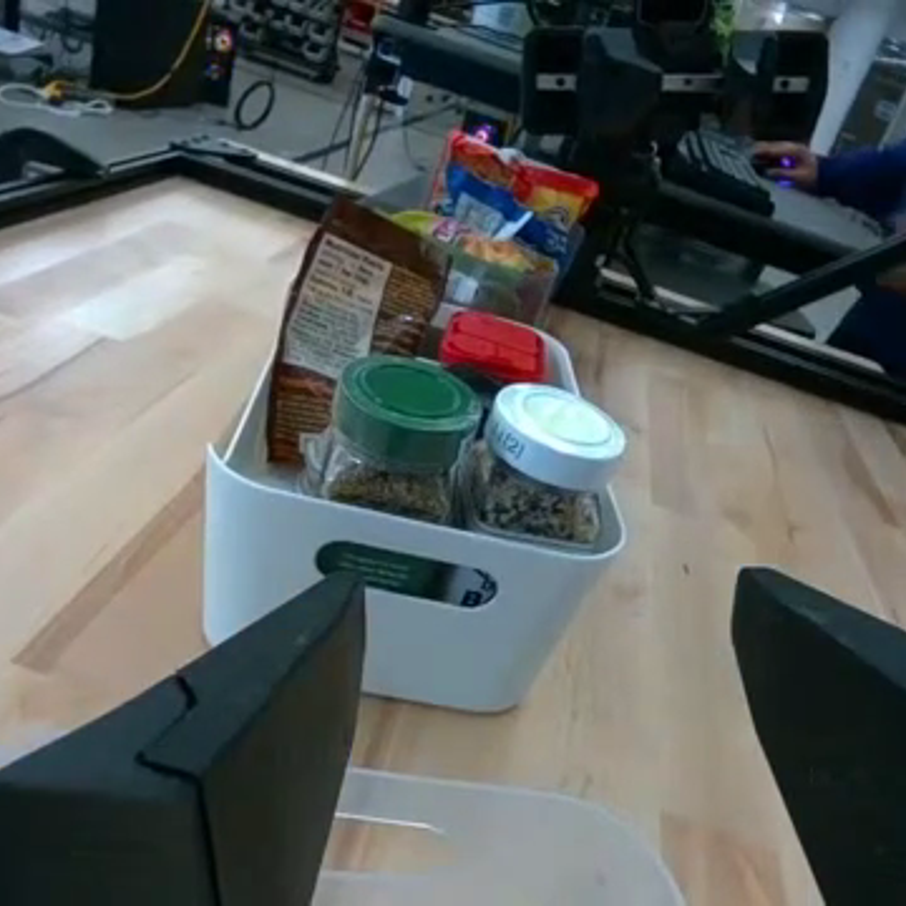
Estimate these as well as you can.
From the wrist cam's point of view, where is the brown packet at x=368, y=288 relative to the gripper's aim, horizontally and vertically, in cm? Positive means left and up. +6.3, +0.2
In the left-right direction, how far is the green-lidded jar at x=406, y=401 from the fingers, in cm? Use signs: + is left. +3.2
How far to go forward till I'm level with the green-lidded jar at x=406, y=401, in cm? 13.4
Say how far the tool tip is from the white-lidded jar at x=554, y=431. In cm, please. 14.5
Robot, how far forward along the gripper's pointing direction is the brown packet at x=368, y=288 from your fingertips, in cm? 28.4
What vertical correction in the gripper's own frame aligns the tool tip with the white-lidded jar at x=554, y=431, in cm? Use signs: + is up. -2.2
